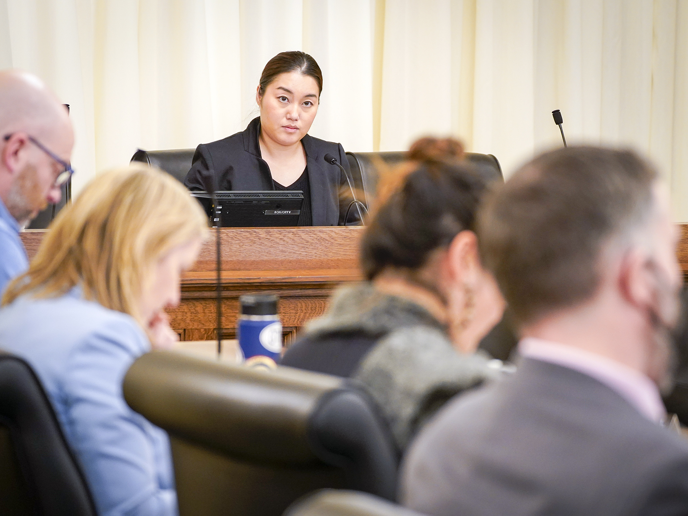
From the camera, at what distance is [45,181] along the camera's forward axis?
351 cm

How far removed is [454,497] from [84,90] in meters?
7.53

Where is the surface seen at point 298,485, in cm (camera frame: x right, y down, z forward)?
(-4, 20, 143)

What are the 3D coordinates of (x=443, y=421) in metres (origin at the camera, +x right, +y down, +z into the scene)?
(0.09, 0.14, 1.40)

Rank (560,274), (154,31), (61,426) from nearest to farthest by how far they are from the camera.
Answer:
(560,274)
(61,426)
(154,31)

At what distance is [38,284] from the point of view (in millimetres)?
2412

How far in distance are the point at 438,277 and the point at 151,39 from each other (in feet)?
22.6

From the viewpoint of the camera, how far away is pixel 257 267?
510 cm

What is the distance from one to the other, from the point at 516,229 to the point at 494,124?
8275mm

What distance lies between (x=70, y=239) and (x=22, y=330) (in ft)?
0.86

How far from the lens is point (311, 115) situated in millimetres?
7671

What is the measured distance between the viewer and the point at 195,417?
4.96ft

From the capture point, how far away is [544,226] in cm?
135

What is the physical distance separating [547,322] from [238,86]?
766 centimetres

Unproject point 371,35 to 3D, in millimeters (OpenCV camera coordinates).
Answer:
(160, -1281, 9337)

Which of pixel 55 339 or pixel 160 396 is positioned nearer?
pixel 160 396

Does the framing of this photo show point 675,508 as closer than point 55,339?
Yes

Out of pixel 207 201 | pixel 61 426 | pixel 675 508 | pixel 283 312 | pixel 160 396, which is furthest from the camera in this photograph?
pixel 207 201

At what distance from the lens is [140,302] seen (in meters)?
2.49

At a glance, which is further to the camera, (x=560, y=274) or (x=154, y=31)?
(x=154, y=31)

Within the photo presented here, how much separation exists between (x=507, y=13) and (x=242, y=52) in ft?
5.53

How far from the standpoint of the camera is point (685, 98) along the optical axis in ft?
32.8

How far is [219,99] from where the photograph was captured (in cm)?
892
